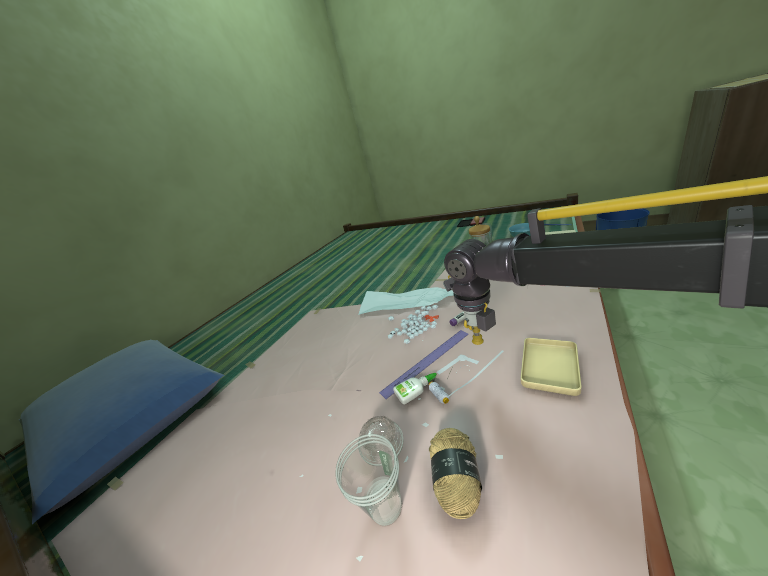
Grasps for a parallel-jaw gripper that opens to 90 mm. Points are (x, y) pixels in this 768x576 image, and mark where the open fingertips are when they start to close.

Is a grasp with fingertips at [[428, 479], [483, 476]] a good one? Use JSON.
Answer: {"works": true}

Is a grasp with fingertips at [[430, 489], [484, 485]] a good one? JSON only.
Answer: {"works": true}

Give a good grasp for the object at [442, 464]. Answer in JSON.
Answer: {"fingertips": [[427, 471], [482, 467]]}

